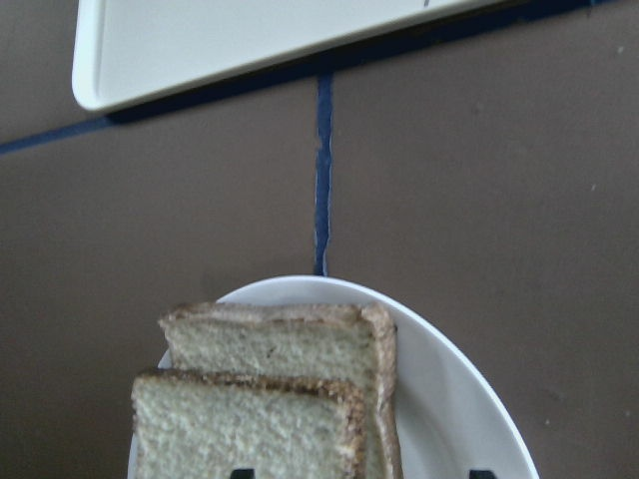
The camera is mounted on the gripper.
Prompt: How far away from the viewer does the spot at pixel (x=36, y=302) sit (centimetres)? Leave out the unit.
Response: 36.2

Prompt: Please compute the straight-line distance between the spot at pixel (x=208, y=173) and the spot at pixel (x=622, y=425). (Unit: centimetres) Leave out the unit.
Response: 25.2

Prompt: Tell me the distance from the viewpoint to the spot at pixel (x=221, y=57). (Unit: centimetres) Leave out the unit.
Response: 31.0

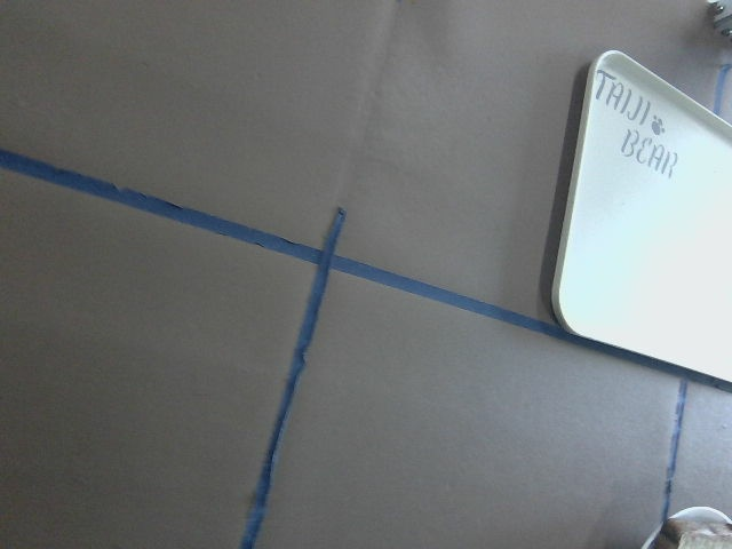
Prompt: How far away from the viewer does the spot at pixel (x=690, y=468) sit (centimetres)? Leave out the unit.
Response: 52.1

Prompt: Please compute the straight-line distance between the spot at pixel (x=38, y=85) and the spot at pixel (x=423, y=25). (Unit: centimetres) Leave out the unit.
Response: 26.5

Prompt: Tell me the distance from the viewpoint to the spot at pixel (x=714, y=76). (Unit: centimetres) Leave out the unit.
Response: 57.3

